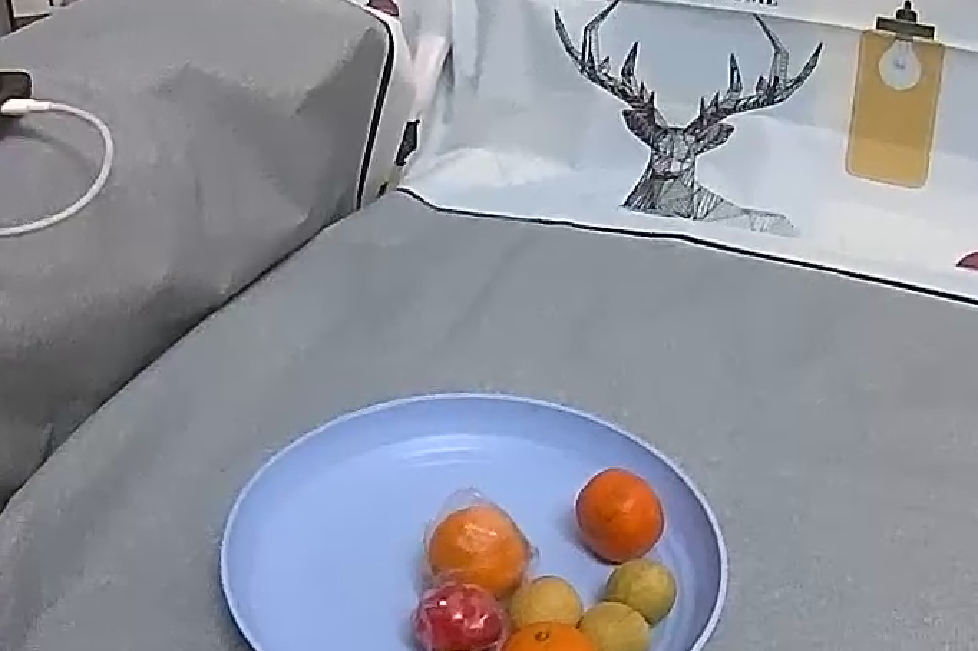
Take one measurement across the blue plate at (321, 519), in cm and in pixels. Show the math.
Physical span ~ 19.8 cm
Edges: (220, 573), (729, 573)
Span in the image = 729 - 220 = 509 px
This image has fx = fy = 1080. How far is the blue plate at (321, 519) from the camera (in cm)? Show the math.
Distance from the camera = focal length * physical span / span in the image = 1080 * 19.8 / 509 = 42.0 cm
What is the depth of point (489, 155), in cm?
77.7
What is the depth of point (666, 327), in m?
0.597
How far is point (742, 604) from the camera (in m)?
0.426
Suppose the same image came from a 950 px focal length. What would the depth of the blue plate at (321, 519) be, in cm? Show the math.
Distance from the camera = focal length * physical span / span in the image = 950 * 19.8 / 509 = 37.0 cm
